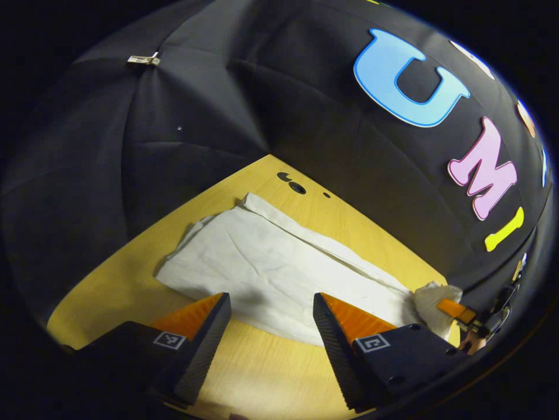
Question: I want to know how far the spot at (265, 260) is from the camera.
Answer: about 25.5 cm

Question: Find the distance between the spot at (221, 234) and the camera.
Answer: about 25.3 cm

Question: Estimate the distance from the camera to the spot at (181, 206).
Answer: about 26.7 cm

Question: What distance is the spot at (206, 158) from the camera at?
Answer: about 54.0 cm

